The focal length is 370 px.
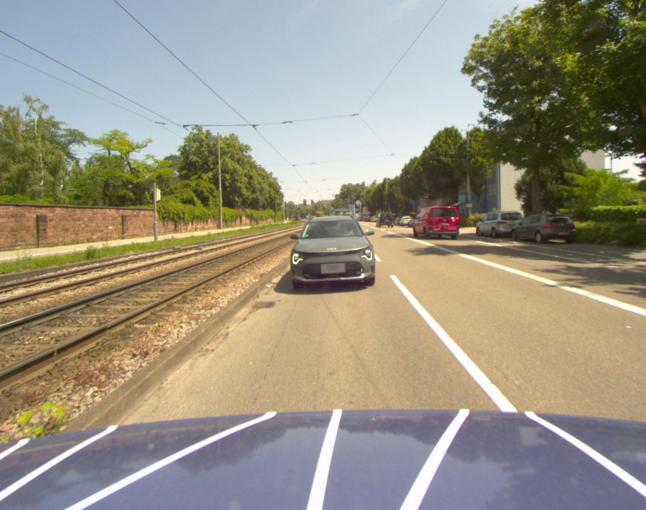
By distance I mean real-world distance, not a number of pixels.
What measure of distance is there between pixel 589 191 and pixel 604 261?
15825 mm

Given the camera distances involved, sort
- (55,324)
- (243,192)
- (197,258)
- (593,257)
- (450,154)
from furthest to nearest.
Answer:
1. (243,192)
2. (450,154)
3. (197,258)
4. (593,257)
5. (55,324)

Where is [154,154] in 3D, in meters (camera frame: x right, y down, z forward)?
(-22.80, -13.86, 50.97)

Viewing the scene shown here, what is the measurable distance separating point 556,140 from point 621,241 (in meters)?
10.6

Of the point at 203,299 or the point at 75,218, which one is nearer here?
the point at 203,299

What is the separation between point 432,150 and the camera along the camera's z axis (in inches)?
2013

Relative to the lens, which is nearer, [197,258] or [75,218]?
[197,258]

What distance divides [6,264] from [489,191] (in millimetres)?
44355

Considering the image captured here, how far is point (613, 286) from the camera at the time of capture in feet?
25.6

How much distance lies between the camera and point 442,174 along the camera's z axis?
49072mm

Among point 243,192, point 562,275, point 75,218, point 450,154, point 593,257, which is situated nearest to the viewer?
point 562,275

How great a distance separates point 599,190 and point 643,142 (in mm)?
11828

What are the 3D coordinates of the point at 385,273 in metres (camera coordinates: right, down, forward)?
(1.77, 0.51, 10.53)

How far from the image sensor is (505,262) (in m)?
11.8

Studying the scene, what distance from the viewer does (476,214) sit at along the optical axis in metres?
40.7

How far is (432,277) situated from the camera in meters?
9.60

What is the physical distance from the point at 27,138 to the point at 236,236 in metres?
25.1

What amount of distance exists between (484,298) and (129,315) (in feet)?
21.5

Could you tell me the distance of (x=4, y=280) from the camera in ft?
32.6

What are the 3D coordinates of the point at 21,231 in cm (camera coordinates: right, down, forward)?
(-1353, -112, 1746)

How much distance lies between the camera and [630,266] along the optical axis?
10935 millimetres

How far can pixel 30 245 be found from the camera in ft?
58.9
